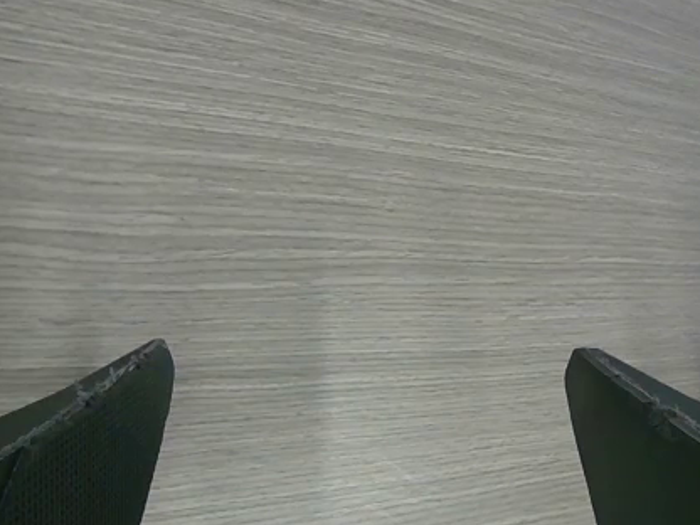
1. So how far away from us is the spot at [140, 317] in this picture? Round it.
Around 23 cm.
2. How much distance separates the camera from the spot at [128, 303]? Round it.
It's roughly 23 cm from the lens.
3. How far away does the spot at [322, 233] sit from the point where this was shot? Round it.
That's 27 cm.
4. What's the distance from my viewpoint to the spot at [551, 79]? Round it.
Maybe 34 cm.
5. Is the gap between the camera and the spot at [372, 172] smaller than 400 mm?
yes
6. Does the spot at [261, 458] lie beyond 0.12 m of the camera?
yes
